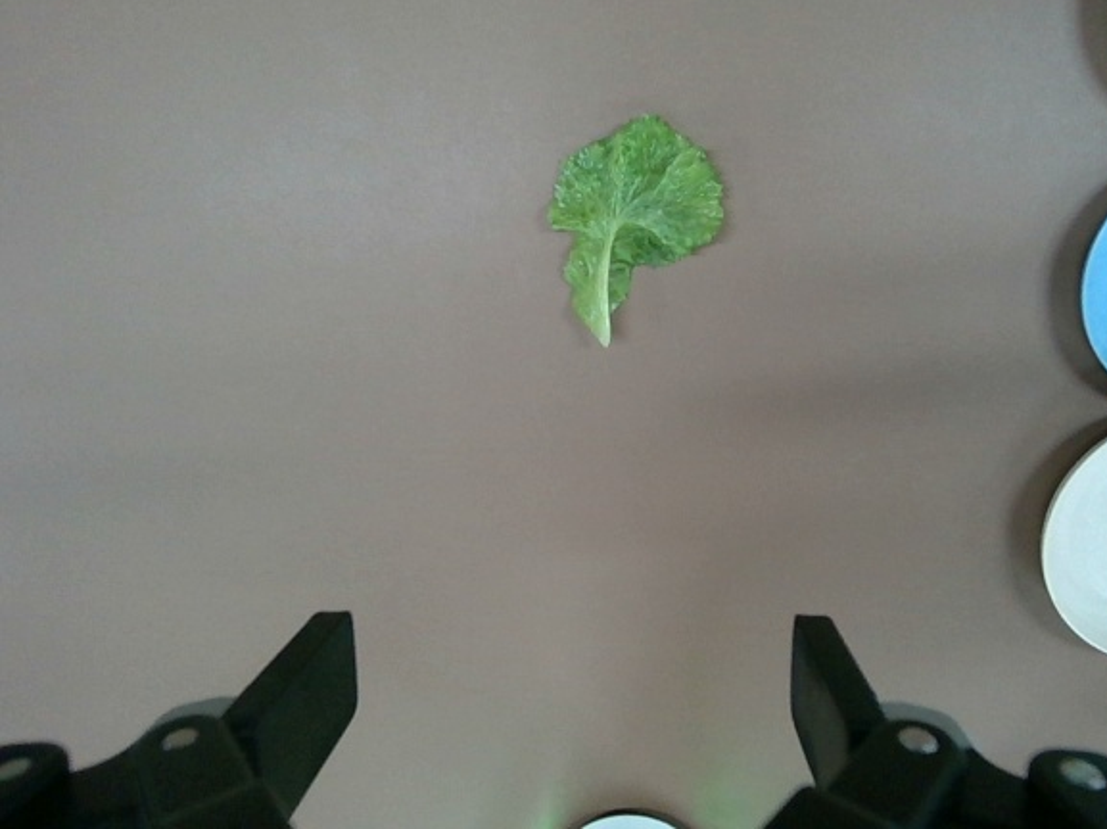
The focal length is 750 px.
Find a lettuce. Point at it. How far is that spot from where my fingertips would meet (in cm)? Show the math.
Where the fingertips would meet: at (573, 657), depth: about 16.4 cm
Lettuce: at (637, 194), depth: about 56.1 cm
Ahead = object depth - fingertip depth = 56.1 - 16.4 = 39.7 cm
Right of the fingertips: about 2.4 cm
Down from the fingertips: about -19.9 cm
Straight-line distance = sqrt(ahead^2 + right^2 + down^2) = sqrt(39.7^2 + 2.4^2 + (-19.9)^2) = 44.5 cm
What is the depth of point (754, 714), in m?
0.675
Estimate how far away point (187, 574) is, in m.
0.658
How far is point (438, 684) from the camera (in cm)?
67.7
